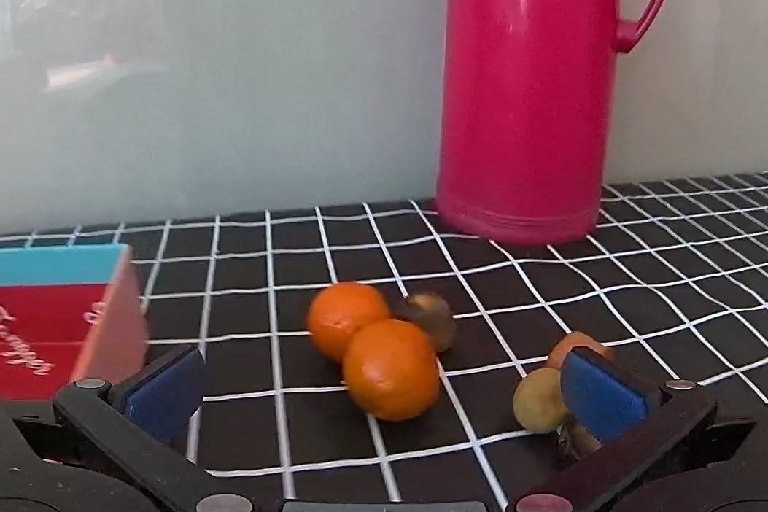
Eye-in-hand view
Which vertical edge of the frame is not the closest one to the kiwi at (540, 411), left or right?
Left
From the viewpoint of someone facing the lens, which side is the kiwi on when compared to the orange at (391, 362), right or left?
Left
